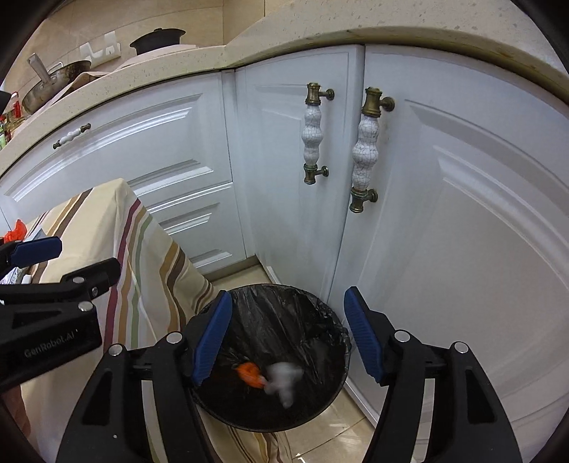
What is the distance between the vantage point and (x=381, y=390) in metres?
0.300

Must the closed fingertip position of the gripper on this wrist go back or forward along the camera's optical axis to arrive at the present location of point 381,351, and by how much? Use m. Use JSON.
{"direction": "back", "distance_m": 0.060}

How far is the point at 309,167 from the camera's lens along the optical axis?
9.34 inches

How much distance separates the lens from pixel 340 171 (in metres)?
0.233

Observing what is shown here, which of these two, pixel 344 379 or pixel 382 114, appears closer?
pixel 382 114

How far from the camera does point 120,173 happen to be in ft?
1.331

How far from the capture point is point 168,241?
1.351 feet

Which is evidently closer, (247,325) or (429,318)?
(429,318)

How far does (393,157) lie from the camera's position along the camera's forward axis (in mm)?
166

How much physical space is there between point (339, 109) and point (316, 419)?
0.686 m

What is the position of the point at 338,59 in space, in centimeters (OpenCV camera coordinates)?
(5.1, -17.7, 15.7)

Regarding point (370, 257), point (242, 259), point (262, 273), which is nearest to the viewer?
point (370, 257)

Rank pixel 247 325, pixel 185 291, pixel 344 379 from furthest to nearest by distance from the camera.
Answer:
pixel 185 291 → pixel 247 325 → pixel 344 379

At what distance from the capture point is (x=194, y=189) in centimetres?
55.1

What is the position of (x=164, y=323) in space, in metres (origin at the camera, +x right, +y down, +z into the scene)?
(-0.178, 0.122, 0.263)

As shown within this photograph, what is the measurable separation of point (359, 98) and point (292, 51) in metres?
0.134

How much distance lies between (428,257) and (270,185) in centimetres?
34.8

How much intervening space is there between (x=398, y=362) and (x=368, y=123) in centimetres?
16.0

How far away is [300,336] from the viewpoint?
39.2cm

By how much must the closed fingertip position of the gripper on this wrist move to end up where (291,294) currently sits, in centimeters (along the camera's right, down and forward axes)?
(0.6, 6.8, 27.5)

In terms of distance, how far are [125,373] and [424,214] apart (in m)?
0.215

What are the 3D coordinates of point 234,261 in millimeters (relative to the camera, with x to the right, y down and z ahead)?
(-194, 83, 786)

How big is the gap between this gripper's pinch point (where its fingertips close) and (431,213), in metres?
0.132

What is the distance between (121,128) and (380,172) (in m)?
0.535

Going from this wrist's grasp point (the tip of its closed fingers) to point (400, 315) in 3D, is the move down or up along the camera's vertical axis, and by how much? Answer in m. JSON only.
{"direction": "down", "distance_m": 0.053}

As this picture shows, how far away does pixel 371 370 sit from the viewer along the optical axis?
0.070m
